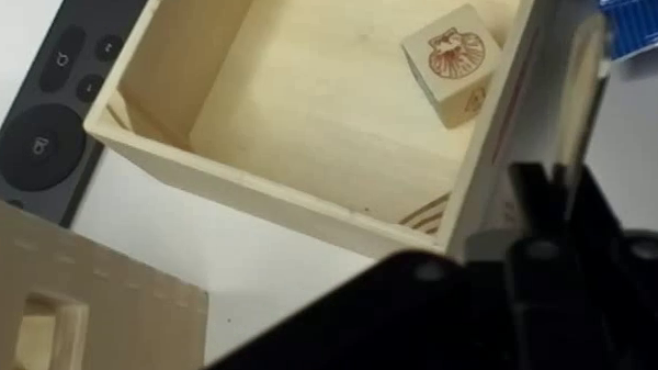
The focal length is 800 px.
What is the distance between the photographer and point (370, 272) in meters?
0.12

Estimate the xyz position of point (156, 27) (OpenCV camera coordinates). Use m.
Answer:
(-0.061, -0.056, 0.291)

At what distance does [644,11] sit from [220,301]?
0.628 ft

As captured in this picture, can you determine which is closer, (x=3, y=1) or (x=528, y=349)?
(x=528, y=349)

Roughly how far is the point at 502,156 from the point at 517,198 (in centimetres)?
14.0

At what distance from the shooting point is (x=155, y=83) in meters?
0.30

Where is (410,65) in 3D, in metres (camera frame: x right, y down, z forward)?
(0.031, -0.046, 0.302)

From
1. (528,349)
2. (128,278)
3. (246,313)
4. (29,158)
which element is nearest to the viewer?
(528,349)

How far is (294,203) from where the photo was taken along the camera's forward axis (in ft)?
0.83

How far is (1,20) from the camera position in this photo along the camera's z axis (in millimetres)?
379

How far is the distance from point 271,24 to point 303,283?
4.39 inches

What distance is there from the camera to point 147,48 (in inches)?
11.40

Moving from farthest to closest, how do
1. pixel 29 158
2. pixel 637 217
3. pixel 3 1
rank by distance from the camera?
pixel 3 1 > pixel 29 158 > pixel 637 217

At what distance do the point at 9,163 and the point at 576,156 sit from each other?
26.4 centimetres

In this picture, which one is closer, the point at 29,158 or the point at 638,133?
the point at 638,133

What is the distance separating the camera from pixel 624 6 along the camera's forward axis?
0.937ft

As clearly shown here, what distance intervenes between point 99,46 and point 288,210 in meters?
0.14

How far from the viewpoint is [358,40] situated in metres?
0.33

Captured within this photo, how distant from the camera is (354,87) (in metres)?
0.32

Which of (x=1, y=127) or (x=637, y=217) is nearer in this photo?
(x=637, y=217)

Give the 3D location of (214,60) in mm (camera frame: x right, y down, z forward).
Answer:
(-47, -52, 335)

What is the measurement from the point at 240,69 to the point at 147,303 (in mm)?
115

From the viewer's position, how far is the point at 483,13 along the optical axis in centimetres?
31.8
